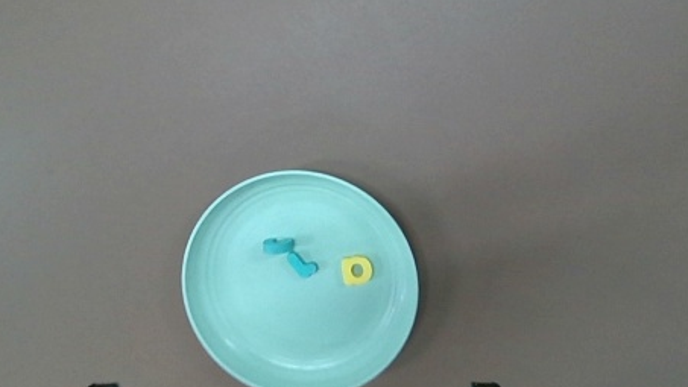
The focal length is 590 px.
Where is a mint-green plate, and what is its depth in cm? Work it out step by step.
Location: (310, 337)
Edges: (183, 285), (416, 285)
Size in pixels = 416 − 183 = 233 px
Physical size ≈ 19.6 cm
Distance = focal length × physical size / size in pixels = 590 × 19.6 / 233 = 49.6 cm
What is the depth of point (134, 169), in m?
0.51
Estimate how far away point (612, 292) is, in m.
0.48
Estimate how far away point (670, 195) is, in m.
0.46
